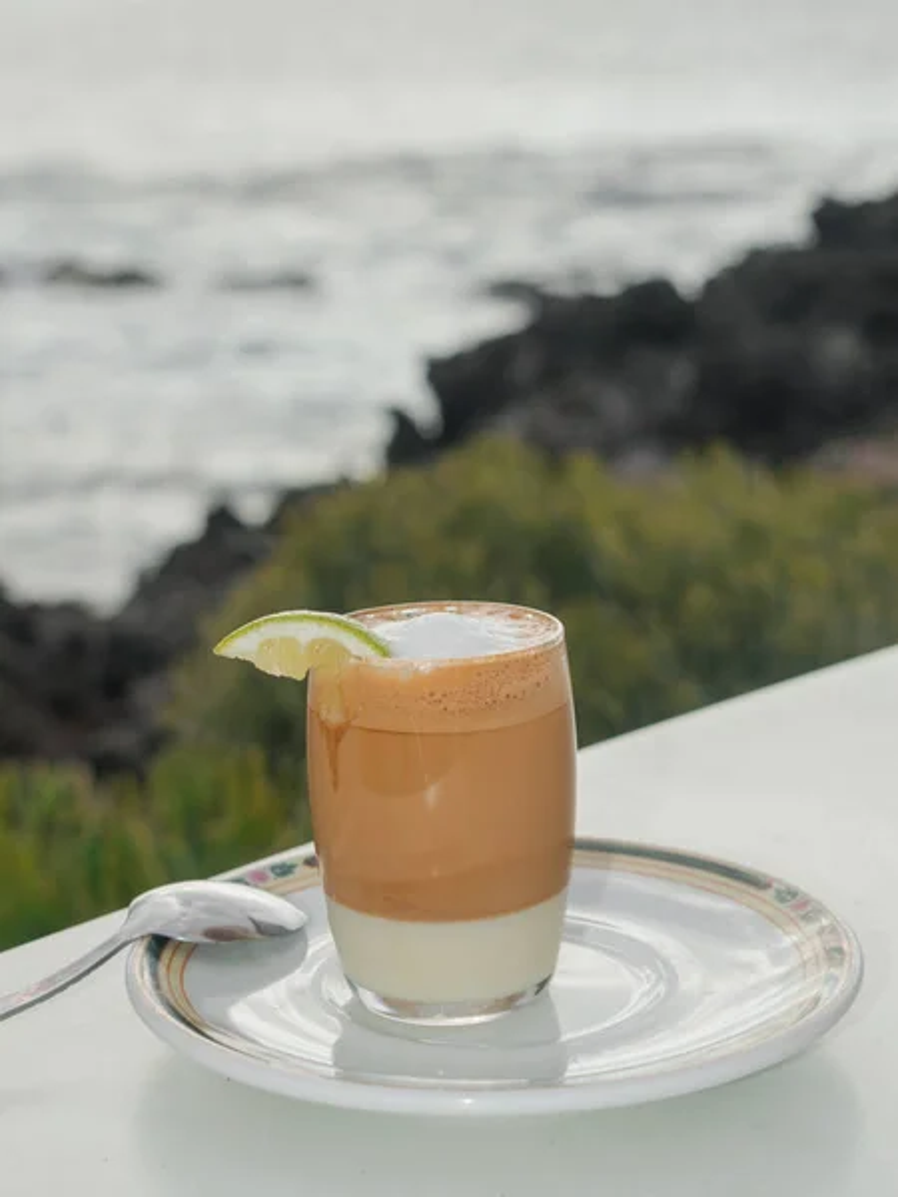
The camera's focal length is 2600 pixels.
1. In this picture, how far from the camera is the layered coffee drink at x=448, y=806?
21.5 inches.
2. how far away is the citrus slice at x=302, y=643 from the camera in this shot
21.6 inches.
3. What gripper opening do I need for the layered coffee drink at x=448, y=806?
2.2 inches.
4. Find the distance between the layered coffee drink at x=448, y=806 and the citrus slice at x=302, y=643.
1.8 inches.
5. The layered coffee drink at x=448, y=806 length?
3.4 inches.
